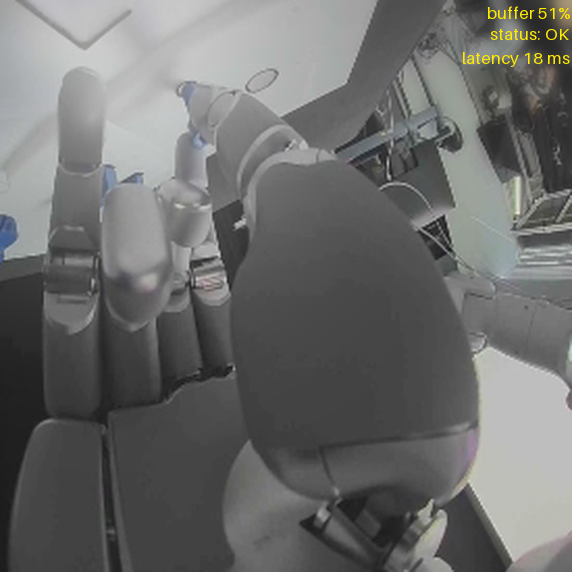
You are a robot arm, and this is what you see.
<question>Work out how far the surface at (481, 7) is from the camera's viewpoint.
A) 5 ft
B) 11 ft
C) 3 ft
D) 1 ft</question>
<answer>A</answer>
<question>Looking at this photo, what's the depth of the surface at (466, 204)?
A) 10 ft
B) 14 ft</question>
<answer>A</answer>
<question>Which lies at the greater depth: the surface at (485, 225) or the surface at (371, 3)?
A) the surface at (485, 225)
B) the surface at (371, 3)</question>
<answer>A</answer>
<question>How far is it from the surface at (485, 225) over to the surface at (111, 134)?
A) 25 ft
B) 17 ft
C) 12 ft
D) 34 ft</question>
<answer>C</answer>
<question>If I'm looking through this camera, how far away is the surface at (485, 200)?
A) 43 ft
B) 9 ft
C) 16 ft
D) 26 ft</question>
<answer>B</answer>
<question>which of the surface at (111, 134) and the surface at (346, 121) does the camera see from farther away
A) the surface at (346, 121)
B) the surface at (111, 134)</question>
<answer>A</answer>
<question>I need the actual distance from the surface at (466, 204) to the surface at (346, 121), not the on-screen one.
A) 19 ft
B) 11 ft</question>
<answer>B</answer>
